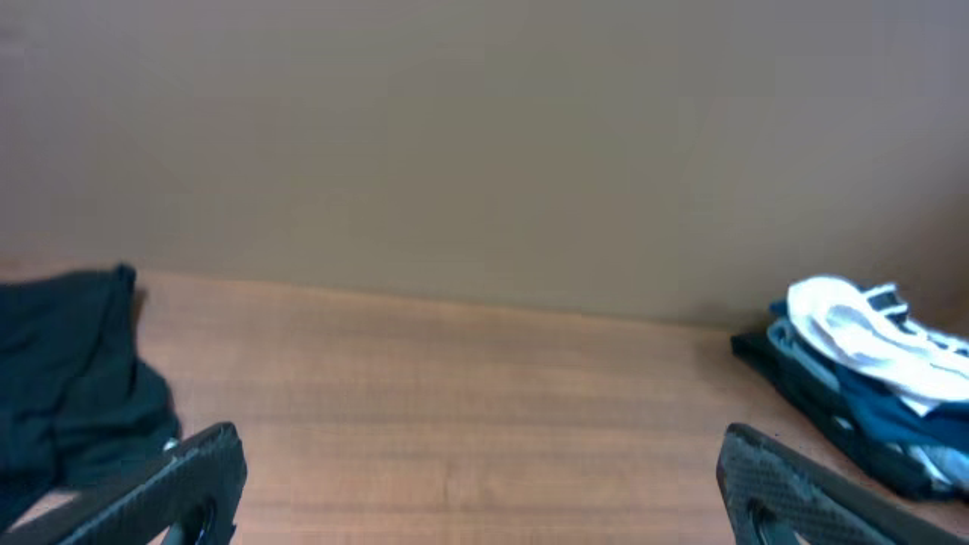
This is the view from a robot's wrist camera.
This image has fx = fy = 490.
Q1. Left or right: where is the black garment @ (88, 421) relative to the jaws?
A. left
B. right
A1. A. left

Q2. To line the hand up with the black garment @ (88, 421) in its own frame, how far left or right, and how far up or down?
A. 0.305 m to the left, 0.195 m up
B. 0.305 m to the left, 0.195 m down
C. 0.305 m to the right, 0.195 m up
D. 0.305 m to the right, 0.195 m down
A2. B. 0.305 m to the left, 0.195 m down

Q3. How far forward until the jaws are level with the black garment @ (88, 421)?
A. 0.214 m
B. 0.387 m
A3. A. 0.214 m

